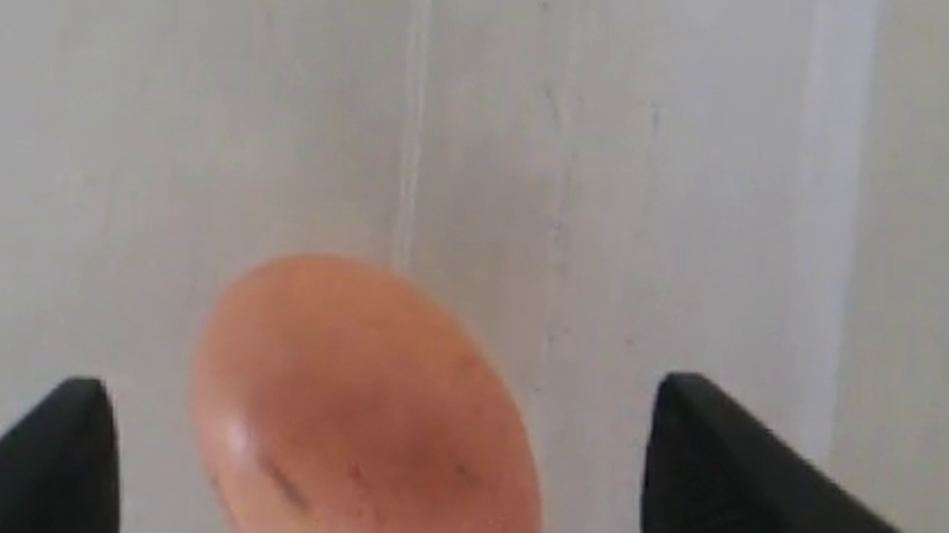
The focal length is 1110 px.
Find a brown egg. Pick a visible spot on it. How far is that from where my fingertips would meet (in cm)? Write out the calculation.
Where the fingertips would meet: at (386, 456), depth ≈ 12.0 cm
Brown egg: at (362, 437), depth ≈ 14.2 cm
Ahead = object depth - fingertip depth = 14.2 - 12.0 = 2.2 cm
Right of the fingertips ≈ -0.3 cm
Down from the fingertips ≈ 0.3 cm
Straight-line distance = √(ahead² + right² + down²) = √(2.2² + (-0.3)² + 0.3²) = 2.2 cm
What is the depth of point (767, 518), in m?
0.089
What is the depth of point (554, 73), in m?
0.183
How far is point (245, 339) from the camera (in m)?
0.150
